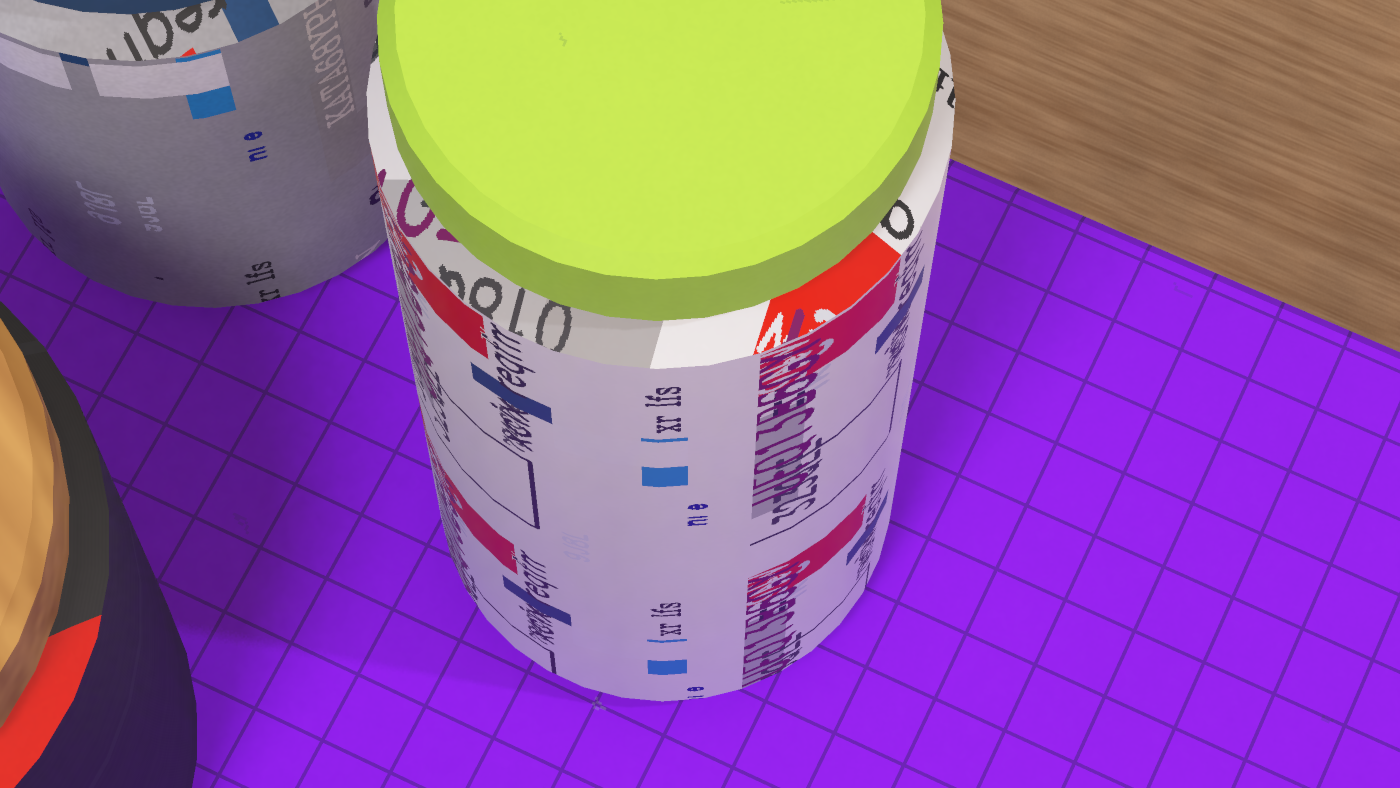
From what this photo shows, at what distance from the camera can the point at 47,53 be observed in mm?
437

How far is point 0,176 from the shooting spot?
502 mm

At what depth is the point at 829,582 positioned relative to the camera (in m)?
0.47

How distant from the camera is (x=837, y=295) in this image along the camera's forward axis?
0.37 m

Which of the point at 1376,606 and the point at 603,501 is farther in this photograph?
the point at 1376,606

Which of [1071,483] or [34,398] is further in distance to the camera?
[1071,483]

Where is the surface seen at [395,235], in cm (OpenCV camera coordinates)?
(-3.4, -1.8, 38.5)

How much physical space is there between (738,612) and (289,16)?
9.6 cm

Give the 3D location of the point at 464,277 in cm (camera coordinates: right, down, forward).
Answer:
(-2.5, -1.3, 37.3)

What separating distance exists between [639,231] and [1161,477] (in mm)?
170

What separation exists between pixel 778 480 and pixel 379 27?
0.08 m

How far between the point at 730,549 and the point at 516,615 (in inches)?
2.10

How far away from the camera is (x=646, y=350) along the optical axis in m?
0.37

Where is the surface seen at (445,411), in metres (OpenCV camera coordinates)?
(-0.031, 0.002, 0.420)

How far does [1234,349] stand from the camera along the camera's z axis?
0.51m

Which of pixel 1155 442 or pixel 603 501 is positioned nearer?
pixel 603 501

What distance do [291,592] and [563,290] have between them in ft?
0.49

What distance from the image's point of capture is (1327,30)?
130.6 centimetres

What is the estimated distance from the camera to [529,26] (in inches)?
14.33

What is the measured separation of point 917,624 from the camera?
1.632 ft

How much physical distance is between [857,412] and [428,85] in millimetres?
76
